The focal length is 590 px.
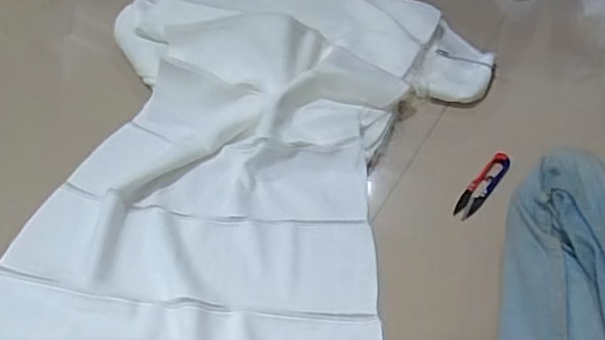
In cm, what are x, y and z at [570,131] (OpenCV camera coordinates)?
(38.6, -5.5, 82.5)

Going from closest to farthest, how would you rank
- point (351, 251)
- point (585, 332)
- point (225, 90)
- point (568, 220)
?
1. point (585, 332)
2. point (568, 220)
3. point (351, 251)
4. point (225, 90)

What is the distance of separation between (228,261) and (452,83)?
0.41 meters

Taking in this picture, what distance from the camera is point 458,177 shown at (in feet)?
2.71

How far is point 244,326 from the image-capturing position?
1.802 feet

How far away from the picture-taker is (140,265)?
1.936 ft

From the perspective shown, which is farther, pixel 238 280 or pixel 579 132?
pixel 579 132

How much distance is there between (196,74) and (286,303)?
0.32m

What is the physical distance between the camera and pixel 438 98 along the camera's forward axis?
2.595 ft

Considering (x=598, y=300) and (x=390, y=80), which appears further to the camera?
(x=390, y=80)

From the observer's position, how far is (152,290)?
57.3 cm

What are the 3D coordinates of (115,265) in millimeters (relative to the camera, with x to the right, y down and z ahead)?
(-183, 94, 590)

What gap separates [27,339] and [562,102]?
2.418 feet

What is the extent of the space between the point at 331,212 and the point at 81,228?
0.866 feet

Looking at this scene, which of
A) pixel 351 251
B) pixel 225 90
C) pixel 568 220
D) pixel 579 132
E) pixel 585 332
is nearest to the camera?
pixel 585 332

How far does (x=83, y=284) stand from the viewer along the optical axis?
574 mm

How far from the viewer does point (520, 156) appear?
0.82m

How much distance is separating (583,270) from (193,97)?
479 millimetres

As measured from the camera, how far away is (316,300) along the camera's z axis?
57.8 centimetres

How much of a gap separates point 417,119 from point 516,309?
0.32 metres

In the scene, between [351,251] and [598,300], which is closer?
[598,300]

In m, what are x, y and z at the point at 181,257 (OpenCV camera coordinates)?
(-0.121, 0.088, 0.599)

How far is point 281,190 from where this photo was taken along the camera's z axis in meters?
0.67
